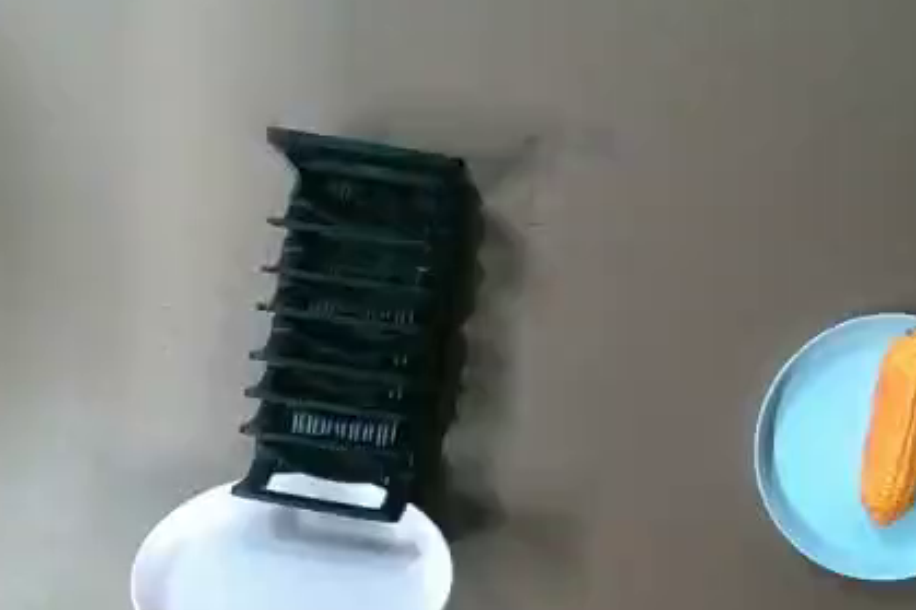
Question: I need the length of the black rack near [370, 296]. Report lengths in millimeters. No need to be exact.
Answer: about 230mm

Question: Range to the black rack near [370, 296] (millimeters)? No need to be exact.
Answer: about 554mm

Question: The corn near [906, 416] — depth (millimeters)? No need to be exact.
Answer: about 554mm

Question: Can you estimate how wide the black rack near [370, 296] actually is (millimeters)? No need to be exact.
Answer: about 122mm

